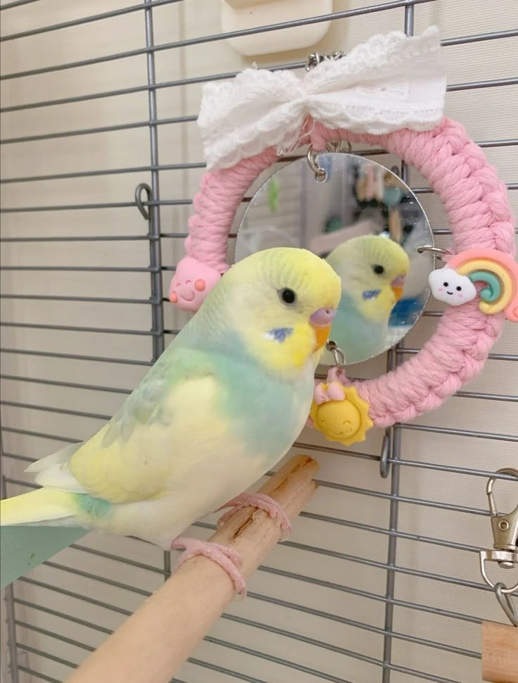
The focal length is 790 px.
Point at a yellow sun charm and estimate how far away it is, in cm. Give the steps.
Location: (343, 417)
Edges: (310, 415), (371, 420)
Size in the image = √((371 − 310)² + (420 − 415)²) = 61 px
Actual size ≈ 2.0 cm
Depth = focal length × actual size ÷ size in the image = 790 × 2.0 ÷ 61 = 25.9 cm
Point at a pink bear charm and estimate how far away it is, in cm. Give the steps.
Location: (192, 284)
Edges: (178, 307), (205, 263)
Size in the image = √((205 − 178)² + (307 − 263)²) = 52 px
Actual size ≈ 1.8 cm
Depth = focal length × actual size ÷ size in the image = 790 × 1.8 ÷ 52 = 27.3 cm
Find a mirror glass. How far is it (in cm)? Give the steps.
Location: (349, 243)
Edges: (290, 163), (412, 324)
Size in the image = √((412 − 290)² + (324 − 163)²) = 202 px
Actual size ≈ 6.7 cm
Depth = focal length × actual size ÷ size in the image = 790 × 6.7 ÷ 202 = 26.2 cm
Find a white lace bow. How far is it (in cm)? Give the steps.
Location: (326, 98)
Edges: (200, 127), (443, 70)
Size in the image = √((443 − 200)² + (127 − 70)²) = 250 px
Actual size ≈ 7.8 cm
Depth = focal length × actual size ÷ size in the image = 790 × 7.8 ÷ 250 = 24.6 cm
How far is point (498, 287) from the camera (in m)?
0.238
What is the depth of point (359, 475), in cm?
29.9
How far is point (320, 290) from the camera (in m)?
0.212
